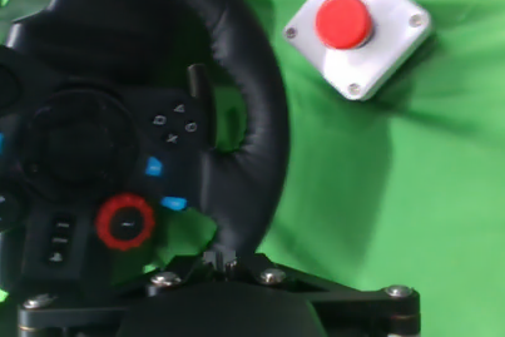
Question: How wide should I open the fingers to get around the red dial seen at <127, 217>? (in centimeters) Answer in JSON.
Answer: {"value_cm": 3.5}

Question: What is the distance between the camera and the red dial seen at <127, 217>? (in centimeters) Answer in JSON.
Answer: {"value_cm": 35.0}

